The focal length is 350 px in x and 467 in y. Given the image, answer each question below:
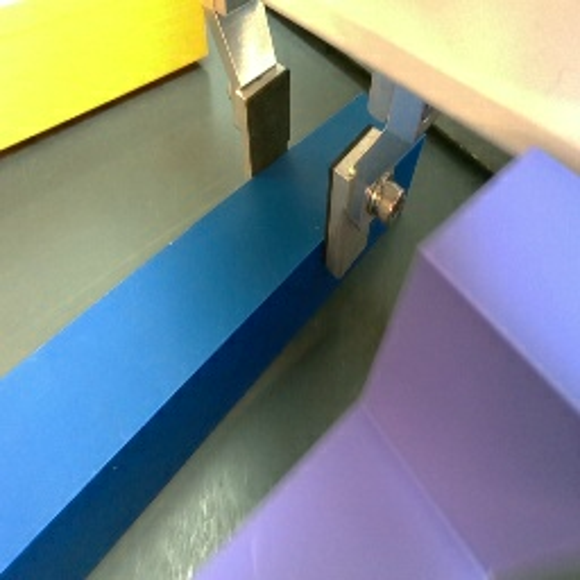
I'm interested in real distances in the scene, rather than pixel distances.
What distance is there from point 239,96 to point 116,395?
86 mm

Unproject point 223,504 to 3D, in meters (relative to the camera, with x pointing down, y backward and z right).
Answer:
(0.056, -0.122, -0.021)

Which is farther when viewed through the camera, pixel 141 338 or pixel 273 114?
pixel 273 114

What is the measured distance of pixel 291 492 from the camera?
0.062m

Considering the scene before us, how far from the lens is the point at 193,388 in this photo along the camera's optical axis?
104mm

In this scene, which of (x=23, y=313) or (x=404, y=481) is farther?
(x=23, y=313)

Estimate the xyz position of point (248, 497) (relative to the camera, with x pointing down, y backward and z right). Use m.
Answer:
(0.055, -0.124, -0.012)

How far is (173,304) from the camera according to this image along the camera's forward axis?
11.3 centimetres

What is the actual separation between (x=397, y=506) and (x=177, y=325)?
0.073 metres

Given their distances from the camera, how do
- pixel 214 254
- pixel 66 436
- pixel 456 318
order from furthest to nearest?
pixel 214 254, pixel 66 436, pixel 456 318

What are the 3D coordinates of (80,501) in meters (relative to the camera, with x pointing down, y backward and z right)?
(0.039, -0.086, -0.050)

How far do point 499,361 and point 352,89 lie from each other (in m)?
0.237

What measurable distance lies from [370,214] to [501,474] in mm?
77

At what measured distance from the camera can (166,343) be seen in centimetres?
10.5

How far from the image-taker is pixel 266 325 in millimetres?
121

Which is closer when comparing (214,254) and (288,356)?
(214,254)

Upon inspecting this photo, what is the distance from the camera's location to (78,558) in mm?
99

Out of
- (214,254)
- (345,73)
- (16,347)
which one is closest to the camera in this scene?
(214,254)

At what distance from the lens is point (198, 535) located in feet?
0.385

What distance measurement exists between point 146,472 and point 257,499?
3.9 centimetres

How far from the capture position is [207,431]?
0.129 metres

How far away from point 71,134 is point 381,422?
0.726 ft

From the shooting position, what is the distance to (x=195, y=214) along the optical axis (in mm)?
185
